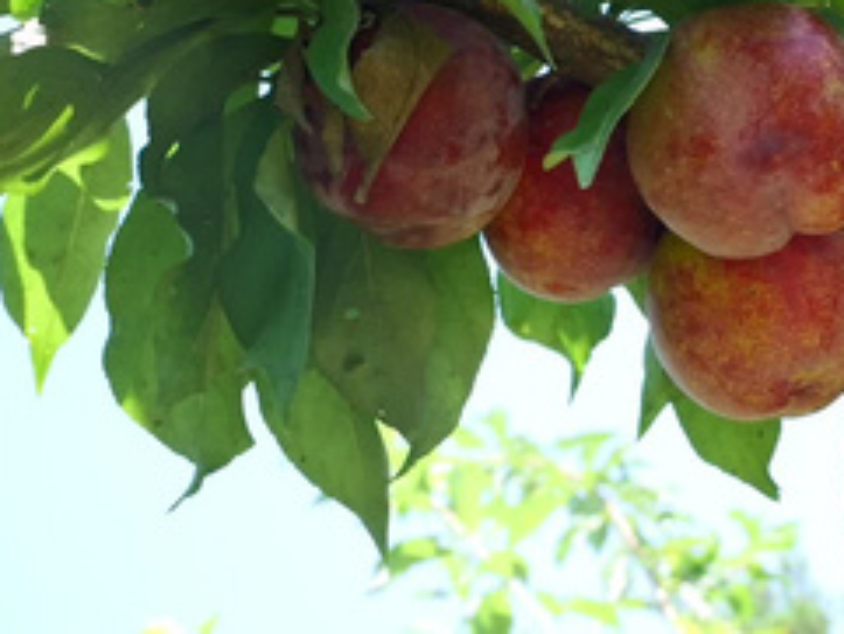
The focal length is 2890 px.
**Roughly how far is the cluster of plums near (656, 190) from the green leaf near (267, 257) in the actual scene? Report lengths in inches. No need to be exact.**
4 inches.

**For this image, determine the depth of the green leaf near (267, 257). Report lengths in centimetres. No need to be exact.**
67 centimetres.

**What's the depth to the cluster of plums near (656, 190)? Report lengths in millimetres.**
680 millimetres.

